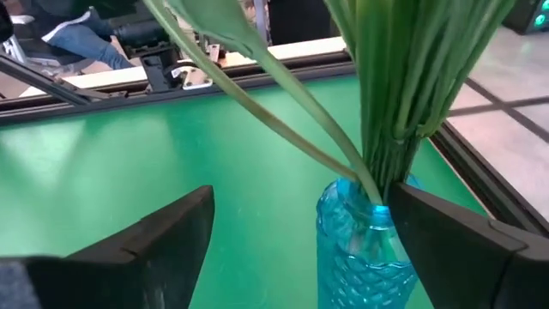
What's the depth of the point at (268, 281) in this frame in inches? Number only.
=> 8.9
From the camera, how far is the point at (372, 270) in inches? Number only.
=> 4.7
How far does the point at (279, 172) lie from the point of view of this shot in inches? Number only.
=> 12.5
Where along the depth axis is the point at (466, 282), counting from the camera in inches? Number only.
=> 2.8
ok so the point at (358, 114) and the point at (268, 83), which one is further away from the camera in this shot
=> point at (268, 83)
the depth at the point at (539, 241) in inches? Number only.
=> 2.5
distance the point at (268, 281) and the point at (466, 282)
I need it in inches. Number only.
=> 7.0
